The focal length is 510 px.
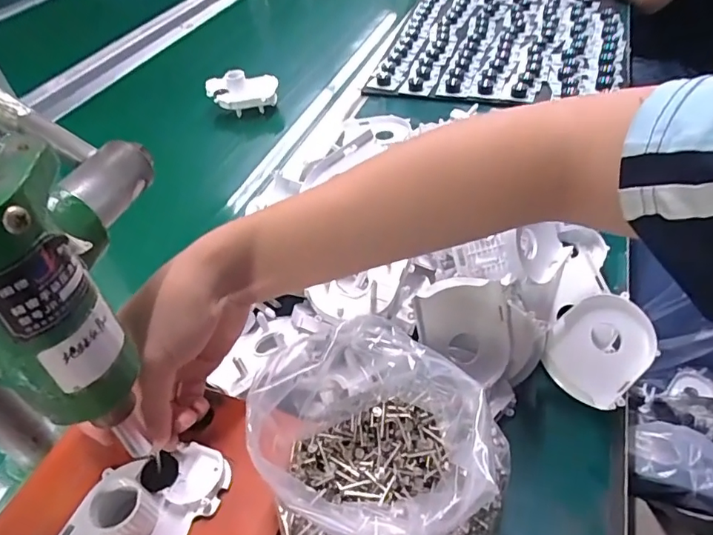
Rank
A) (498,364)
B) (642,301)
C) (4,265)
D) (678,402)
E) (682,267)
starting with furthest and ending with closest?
1. (642,301)
2. (678,402)
3. (498,364)
4. (682,267)
5. (4,265)

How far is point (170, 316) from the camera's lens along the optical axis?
0.873ft

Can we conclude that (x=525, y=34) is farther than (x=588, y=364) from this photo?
Yes

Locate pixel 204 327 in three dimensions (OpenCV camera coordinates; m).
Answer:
(-0.082, 0.033, 0.276)

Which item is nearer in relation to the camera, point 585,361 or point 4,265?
point 4,265

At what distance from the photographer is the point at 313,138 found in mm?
754

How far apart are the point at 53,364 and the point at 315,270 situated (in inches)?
5.82

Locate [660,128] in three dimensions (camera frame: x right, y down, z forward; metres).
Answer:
(0.145, -0.066, 0.244)

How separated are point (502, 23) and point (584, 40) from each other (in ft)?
0.48

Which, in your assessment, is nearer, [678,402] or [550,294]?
[550,294]

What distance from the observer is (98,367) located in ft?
0.65

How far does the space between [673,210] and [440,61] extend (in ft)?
1.98

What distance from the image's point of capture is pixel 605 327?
391 mm

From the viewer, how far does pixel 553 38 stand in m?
0.78

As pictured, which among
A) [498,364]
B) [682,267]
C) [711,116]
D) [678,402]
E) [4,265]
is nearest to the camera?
[4,265]

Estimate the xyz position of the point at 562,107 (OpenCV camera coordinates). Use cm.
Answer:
(11.9, -9.2, 29.4)

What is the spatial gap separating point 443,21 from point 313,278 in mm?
698

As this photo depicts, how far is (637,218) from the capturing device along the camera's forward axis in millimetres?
260

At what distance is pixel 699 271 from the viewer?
268 millimetres

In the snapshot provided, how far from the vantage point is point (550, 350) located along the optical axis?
0.38 meters

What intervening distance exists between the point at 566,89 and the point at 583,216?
1.434 feet

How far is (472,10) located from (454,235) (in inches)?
30.20

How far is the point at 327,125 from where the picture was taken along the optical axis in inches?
29.13
